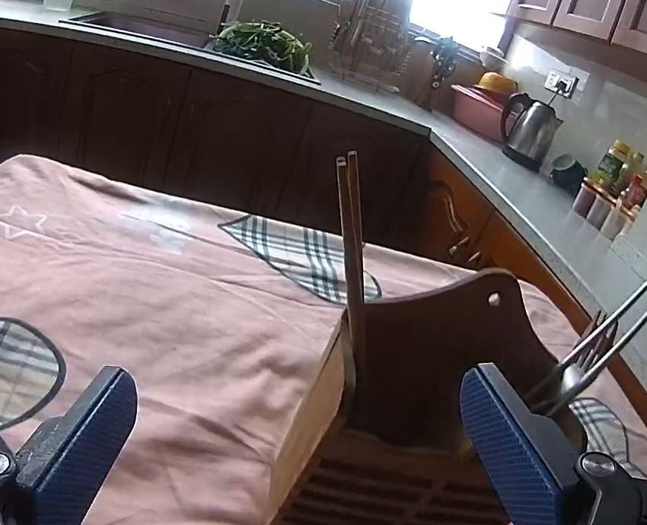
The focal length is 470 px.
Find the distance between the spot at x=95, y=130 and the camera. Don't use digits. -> one hundred twenty-one centimetres
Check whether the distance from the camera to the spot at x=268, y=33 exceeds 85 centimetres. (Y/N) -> Y
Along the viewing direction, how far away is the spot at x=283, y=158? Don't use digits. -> one hundred thirty-four centimetres
